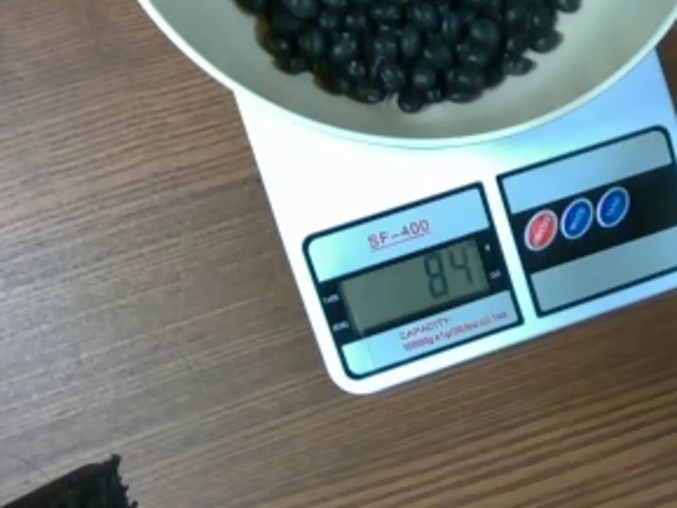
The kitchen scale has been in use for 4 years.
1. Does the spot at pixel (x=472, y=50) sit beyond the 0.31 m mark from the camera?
no
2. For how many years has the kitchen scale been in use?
4 years
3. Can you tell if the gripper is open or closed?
Can't tell from this view
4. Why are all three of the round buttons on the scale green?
They aren't green; one of the round buttons is red and the other two are blue.
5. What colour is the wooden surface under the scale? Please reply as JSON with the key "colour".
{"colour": "brown"}
